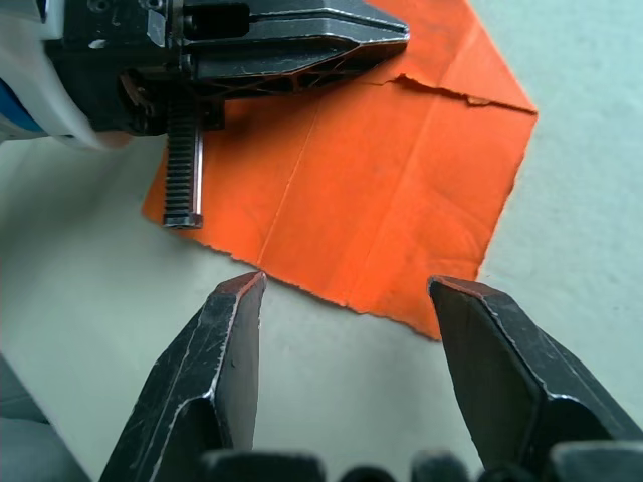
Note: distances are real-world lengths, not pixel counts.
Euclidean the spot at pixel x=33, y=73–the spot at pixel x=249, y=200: 7 cm
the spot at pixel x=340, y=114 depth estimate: 14 cm
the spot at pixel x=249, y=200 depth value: 15 cm
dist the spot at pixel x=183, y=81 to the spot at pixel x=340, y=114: 5 cm
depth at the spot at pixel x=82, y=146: 14 cm
